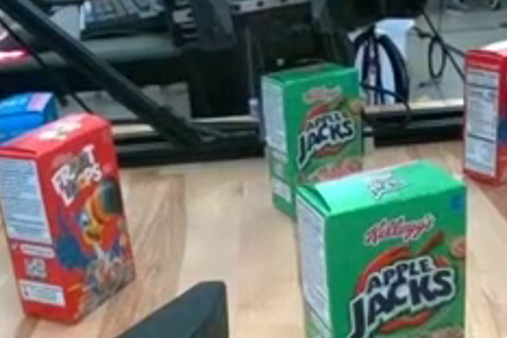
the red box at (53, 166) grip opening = 0.076m
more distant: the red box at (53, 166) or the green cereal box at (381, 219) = The red box
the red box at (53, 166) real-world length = 0.126m
